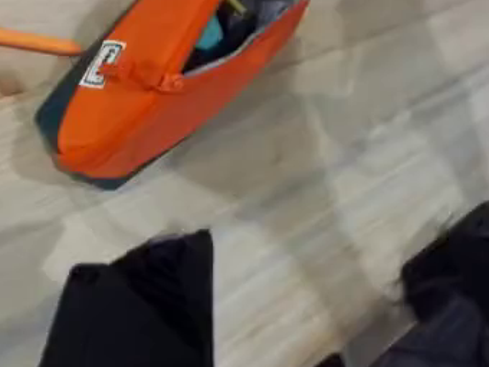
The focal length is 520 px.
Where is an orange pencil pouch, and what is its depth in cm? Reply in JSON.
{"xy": [150, 84], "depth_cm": 31.0}
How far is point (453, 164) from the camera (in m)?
0.647
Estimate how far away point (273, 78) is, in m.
0.488
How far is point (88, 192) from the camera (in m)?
0.382
